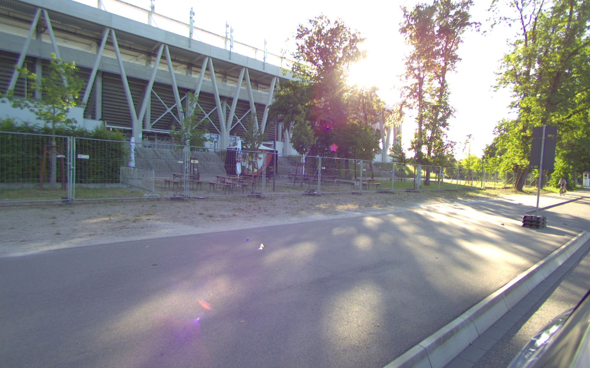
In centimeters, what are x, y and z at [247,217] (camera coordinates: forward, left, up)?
(846, 128, -87)

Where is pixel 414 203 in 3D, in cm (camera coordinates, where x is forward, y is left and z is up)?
(1419, -526, -85)

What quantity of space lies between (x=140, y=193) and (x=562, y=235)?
13460mm

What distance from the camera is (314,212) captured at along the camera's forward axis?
1011cm

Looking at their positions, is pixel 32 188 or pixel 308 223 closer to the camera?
pixel 308 223

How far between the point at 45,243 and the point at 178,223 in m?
2.56

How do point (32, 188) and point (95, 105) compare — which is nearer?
point (32, 188)

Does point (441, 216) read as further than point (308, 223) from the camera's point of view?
Yes

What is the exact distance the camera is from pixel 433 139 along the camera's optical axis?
3139 cm

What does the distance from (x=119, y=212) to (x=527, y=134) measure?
38.1m

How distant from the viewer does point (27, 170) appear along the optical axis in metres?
13.1

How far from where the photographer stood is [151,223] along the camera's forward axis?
6.97 meters

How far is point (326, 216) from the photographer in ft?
31.4

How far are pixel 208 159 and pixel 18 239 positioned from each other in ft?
156

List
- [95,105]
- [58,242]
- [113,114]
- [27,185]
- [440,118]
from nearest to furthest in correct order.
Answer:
[58,242] < [27,185] < [440,118] < [95,105] < [113,114]

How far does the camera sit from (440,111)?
111 ft

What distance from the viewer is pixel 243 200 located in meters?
12.2

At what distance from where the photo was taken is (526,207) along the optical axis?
15386mm

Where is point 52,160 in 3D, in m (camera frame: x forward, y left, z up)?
(12.02, 9.39, 0.88)

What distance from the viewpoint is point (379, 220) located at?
362 inches

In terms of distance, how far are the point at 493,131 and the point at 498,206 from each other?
7397cm

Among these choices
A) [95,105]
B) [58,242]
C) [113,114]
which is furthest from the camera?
[113,114]

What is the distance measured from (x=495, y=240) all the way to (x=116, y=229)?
7.94m
